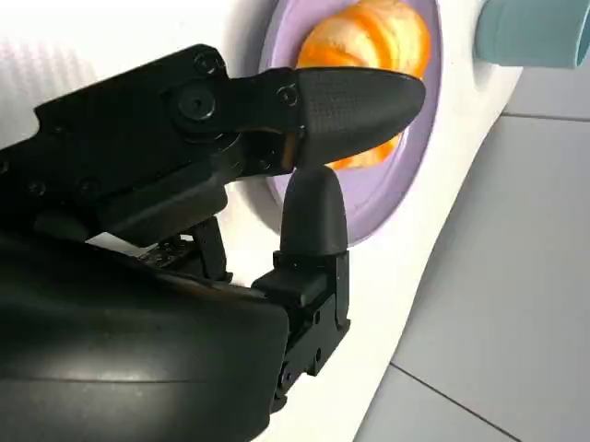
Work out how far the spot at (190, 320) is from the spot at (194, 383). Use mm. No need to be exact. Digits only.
11
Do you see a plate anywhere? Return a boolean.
true
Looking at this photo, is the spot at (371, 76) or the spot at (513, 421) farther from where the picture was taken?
spot at (513, 421)
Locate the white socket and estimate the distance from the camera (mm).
white socket not found
